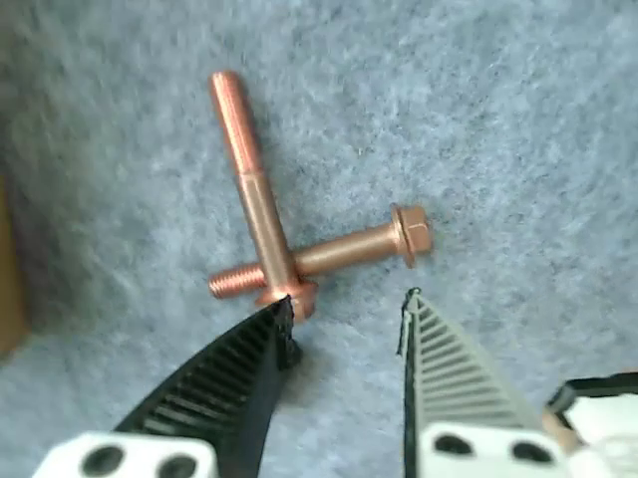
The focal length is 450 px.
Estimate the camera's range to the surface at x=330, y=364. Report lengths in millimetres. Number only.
170

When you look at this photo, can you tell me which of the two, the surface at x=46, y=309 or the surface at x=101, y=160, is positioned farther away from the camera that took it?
surface at x=46, y=309

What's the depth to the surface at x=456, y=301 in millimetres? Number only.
157

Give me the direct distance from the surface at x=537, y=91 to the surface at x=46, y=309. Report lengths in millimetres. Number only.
179

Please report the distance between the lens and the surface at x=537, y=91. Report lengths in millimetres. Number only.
130

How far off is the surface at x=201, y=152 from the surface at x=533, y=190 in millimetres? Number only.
104

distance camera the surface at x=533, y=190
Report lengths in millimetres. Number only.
141

